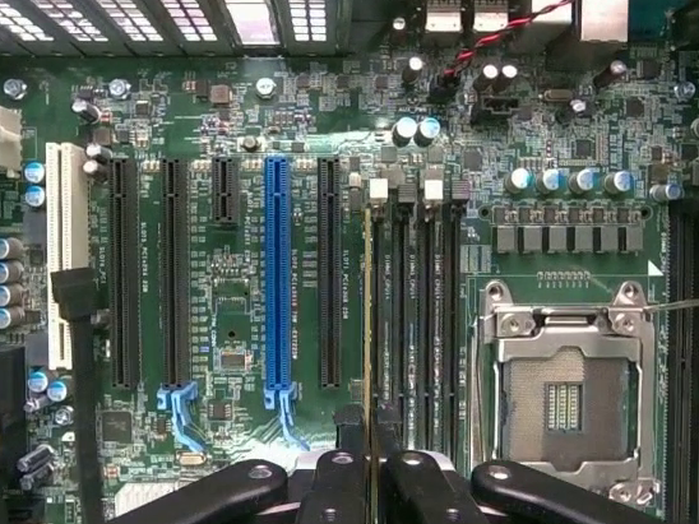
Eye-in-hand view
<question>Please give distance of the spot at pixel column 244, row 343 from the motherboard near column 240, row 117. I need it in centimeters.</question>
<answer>9.2 centimeters</answer>
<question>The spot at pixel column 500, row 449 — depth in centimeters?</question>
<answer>20.5 centimeters</answer>
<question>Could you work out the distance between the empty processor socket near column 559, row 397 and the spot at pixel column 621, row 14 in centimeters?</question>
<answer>14.6 centimeters</answer>
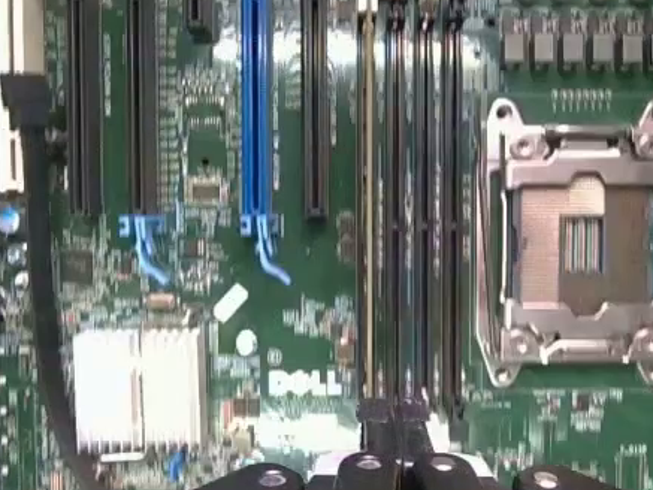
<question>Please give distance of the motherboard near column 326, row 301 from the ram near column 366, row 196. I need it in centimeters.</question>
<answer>4.1 centimeters</answer>
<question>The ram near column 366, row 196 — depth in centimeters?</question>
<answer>21.1 centimeters</answer>
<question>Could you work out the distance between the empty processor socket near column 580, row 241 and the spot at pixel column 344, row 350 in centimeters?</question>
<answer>9.4 centimeters</answer>
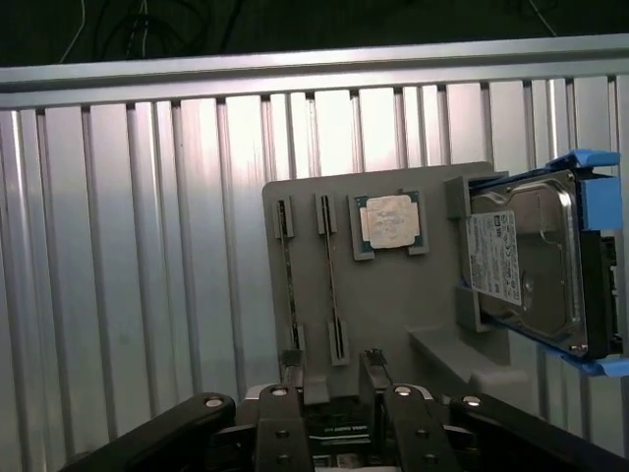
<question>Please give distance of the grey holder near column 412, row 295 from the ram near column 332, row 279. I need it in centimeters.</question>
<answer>7.2 centimeters</answer>
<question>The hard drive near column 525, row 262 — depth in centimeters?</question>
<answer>23.8 centimeters</answer>
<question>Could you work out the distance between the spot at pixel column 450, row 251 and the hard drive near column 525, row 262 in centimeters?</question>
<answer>10.2 centimeters</answer>
